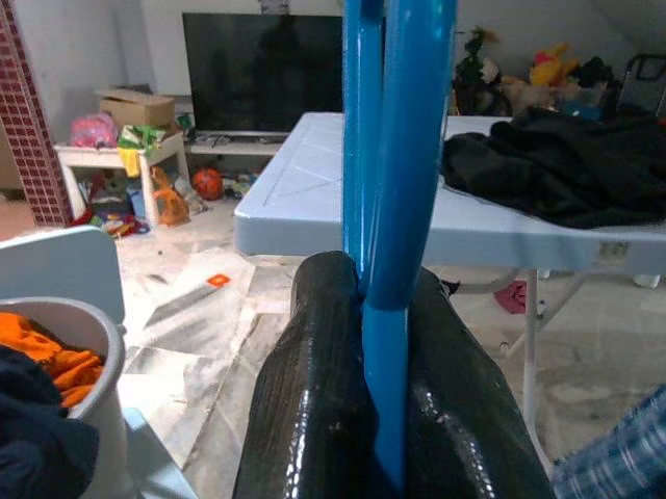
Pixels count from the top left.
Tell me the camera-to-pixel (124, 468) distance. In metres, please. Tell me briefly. Around 0.59m.
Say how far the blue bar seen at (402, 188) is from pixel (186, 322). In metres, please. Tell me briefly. Somewhere around 1.53m.
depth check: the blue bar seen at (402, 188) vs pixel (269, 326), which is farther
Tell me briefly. Pixel (269, 326) lies farther out.
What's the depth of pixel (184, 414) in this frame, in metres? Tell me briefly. I'd estimate 1.12m.
